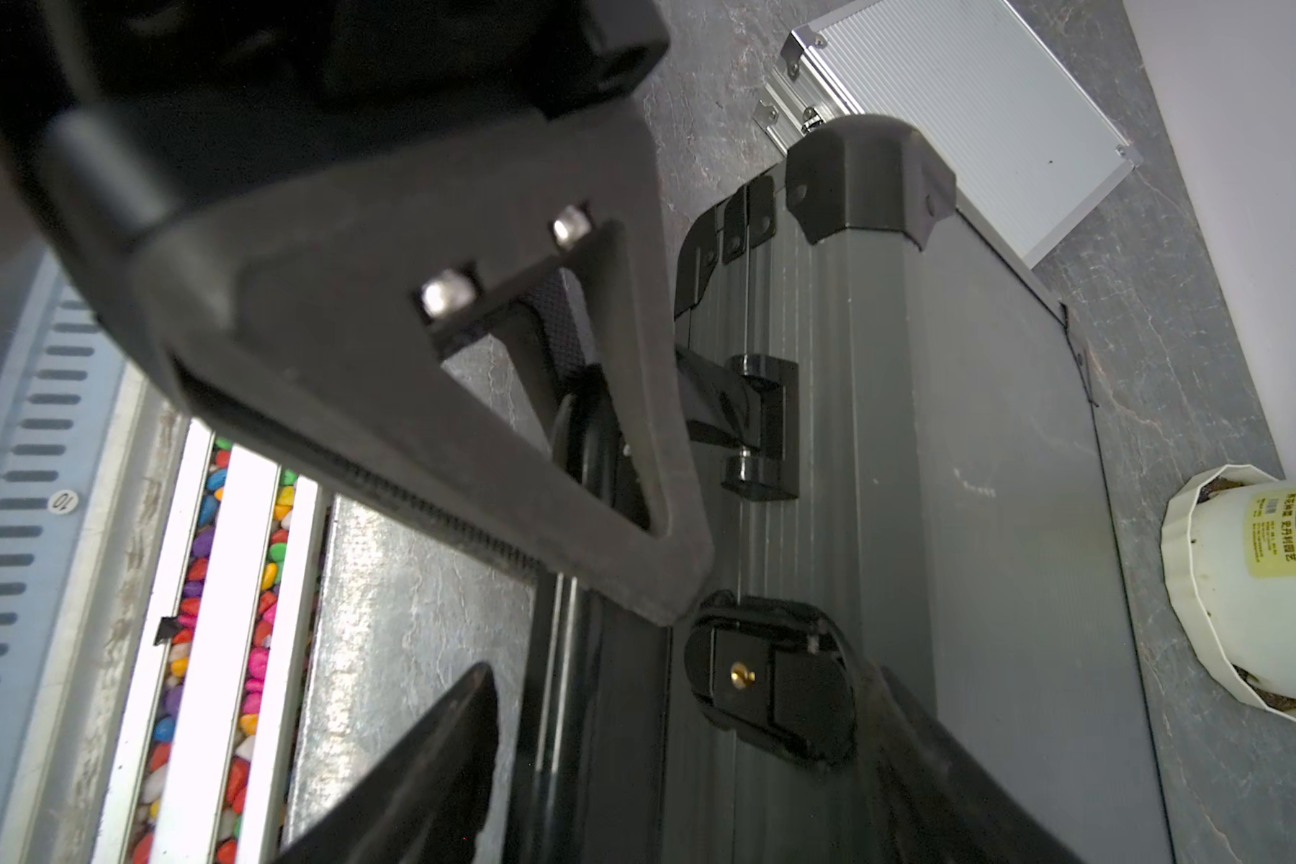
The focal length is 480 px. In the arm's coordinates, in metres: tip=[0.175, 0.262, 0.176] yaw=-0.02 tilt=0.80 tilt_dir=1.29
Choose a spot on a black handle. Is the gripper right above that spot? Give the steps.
Black handle: pixel (560, 748)
Spot straight below the gripper: (592, 623)
Gap right in the picture ≈ -0.022 m
Gap up in the picture ≈ -0.007 m
Picture right, in the arm's axes = (cos(yaw), sin(yaw)) = (cos(-0.02), sin(-0.02)) = (1.000, -0.020)
Picture up, in the arm's axes = (-sin(yaw), cos(yaw)) = (0.020, 1.000)
Move = gap right × picture right + gap up × picture up = -0.022 × (1.000, -0.020) + (-0.007) × (0.020, 1.000) = (-0.022, -0.007) m
Target = tip + move = (0.175, 0.262) + (-0.022, -0.007) = (0.153, 0.255) m
Distance to move = √((-0.022)² + (-0.007)²) = 0.023 m
Lined up (within 0.02 m)? 0.023 ≥ 0.02, so no
